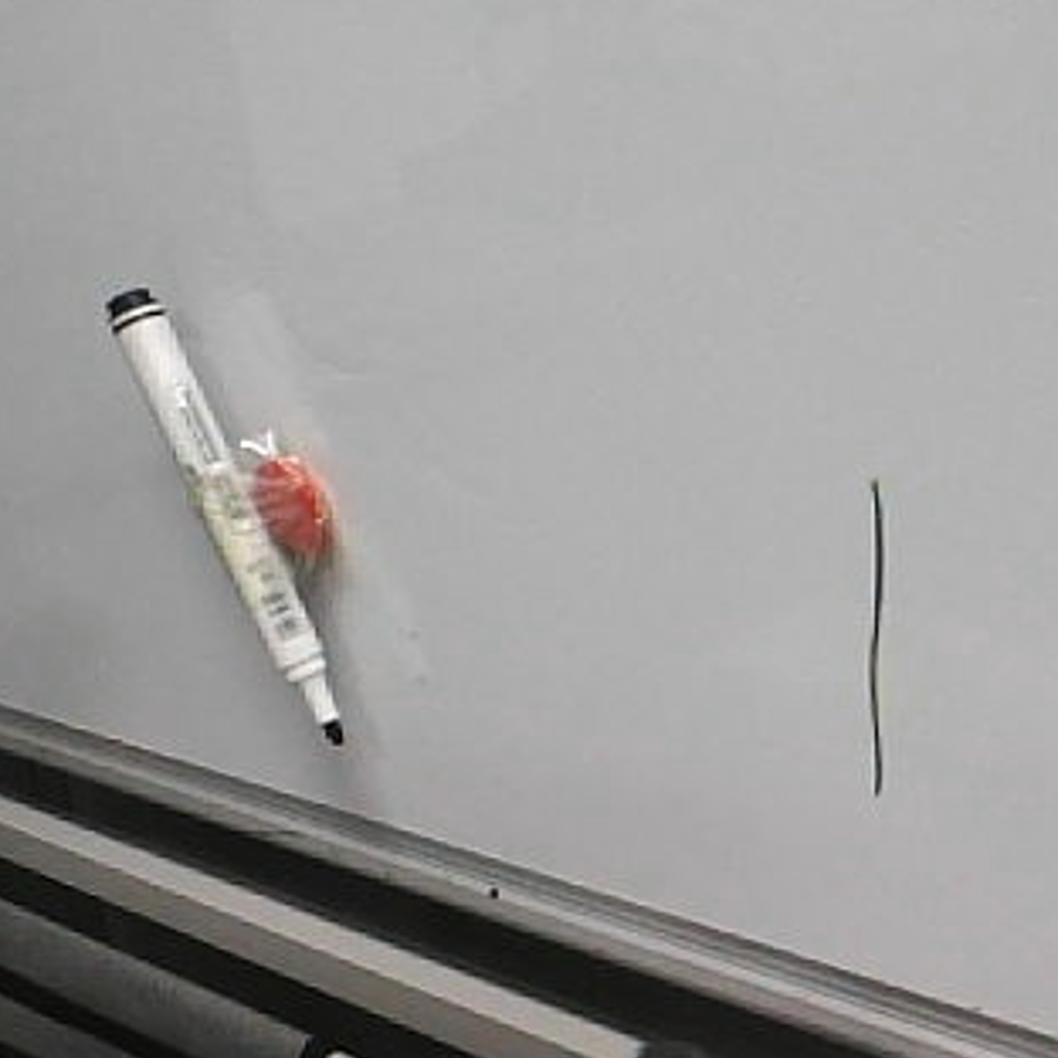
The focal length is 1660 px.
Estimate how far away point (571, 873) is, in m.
0.459
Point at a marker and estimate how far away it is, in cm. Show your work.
Position in the image: (222, 493)
Edge pixels: (123, 291), (341, 736)
Span in the image = sqrt((341 - 123)^2 + (736 - 291)^2) = 496 px
Physical span ≈ 13.5 cm
Depth = focal length * physical span / span in the image = 1660 * 13.5 / 496 = 45.2 cm
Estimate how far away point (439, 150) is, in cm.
39.0
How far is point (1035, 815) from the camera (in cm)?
35.4
